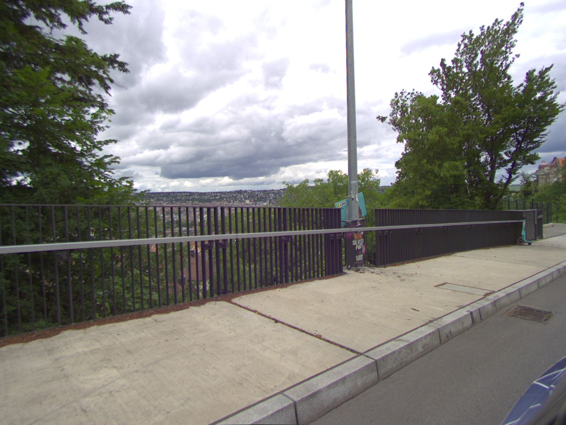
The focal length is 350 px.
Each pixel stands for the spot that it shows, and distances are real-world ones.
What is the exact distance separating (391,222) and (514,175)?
991 centimetres

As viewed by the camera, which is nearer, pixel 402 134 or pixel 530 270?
pixel 530 270

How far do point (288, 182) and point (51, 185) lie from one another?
3187cm

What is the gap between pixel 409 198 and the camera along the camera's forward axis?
49.5ft

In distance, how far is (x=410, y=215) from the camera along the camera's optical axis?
921cm

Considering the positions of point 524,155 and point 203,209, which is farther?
point 524,155

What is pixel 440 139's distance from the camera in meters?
14.1

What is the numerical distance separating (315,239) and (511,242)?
488 inches

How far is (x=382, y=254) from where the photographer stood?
830 cm

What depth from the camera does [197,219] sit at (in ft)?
16.1

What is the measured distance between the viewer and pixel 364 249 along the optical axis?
792 cm

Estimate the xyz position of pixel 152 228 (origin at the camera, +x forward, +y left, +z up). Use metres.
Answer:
(11.40, 4.32, -0.52)

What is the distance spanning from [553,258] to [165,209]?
10613mm

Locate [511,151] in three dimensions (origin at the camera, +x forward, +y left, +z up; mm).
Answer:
(14543, -9089, 2350)

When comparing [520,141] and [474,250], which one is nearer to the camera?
[474,250]

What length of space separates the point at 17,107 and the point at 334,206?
759 centimetres

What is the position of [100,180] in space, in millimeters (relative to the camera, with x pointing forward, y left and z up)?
(8743, 4681, 796)

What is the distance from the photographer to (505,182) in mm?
16671

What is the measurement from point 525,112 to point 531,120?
0.74 meters

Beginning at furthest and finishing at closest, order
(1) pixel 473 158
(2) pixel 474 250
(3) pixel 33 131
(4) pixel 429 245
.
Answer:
(1) pixel 473 158
(2) pixel 474 250
(4) pixel 429 245
(3) pixel 33 131

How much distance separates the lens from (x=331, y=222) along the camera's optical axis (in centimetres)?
698

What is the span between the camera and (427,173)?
13.9 m

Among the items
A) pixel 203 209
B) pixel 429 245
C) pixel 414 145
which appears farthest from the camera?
pixel 414 145
